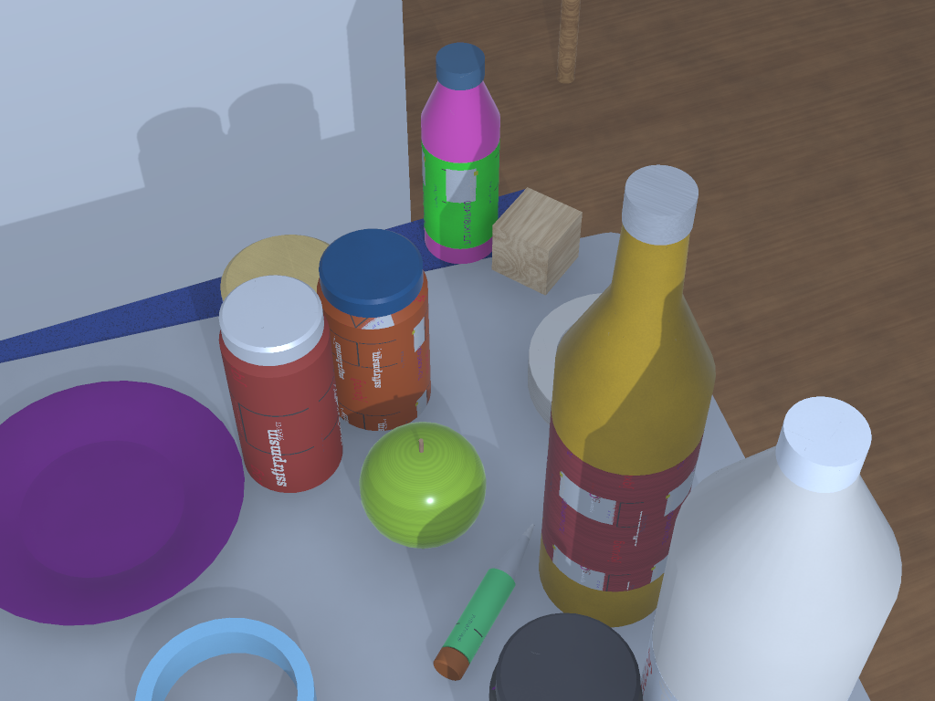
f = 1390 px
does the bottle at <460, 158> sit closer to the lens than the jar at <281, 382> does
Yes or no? no
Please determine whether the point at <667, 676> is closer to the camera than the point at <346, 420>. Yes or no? yes
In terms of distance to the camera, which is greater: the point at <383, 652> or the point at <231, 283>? point at <231, 283>
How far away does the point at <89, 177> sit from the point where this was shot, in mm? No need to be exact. 1210
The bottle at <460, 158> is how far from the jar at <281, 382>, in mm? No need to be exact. 214
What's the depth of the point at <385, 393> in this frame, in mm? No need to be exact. 829
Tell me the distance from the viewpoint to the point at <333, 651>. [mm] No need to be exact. 768
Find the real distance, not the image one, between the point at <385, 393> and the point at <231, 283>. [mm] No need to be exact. 141
